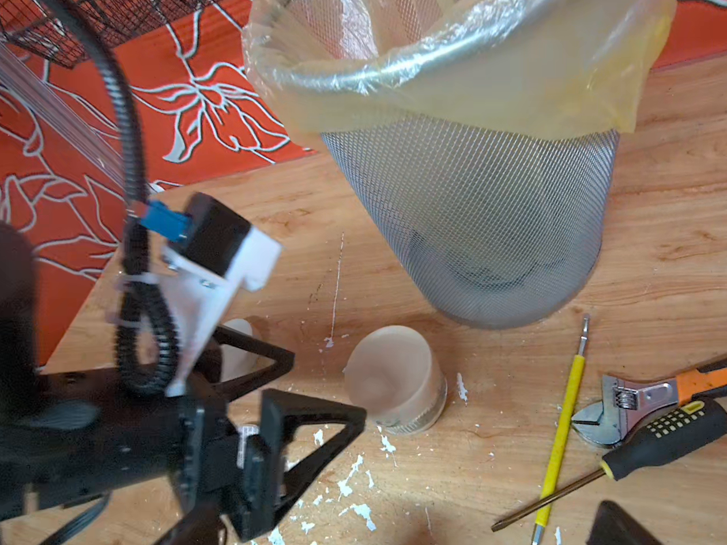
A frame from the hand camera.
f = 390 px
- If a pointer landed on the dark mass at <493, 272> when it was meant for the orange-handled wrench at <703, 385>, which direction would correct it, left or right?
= right
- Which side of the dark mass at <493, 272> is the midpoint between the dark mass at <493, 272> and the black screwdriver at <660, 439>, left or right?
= right
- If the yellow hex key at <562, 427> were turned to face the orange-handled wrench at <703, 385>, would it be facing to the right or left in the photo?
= right
